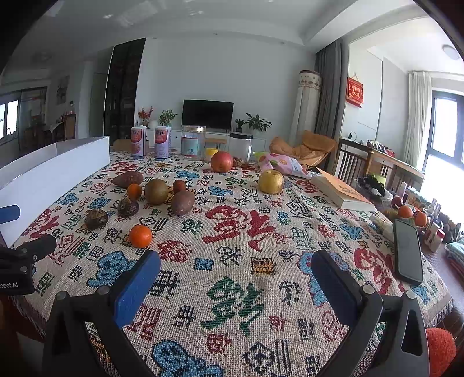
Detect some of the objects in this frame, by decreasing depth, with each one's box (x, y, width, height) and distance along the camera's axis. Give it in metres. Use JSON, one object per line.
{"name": "clear plastic jar", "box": [228, 132, 25, 34], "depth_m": 0.608}
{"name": "clear plastic jar", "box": [181, 125, 25, 33], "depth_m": 0.608}
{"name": "pink snack bag", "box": [253, 152, 59, 27], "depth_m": 0.592}
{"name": "red apple", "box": [211, 151, 22, 22], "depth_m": 0.513}
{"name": "orange book", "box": [311, 168, 64, 43], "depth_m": 0.423}
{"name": "yellow apple", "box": [258, 169, 26, 25], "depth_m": 0.421}
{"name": "sweet potato", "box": [111, 171, 32, 17], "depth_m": 0.351}

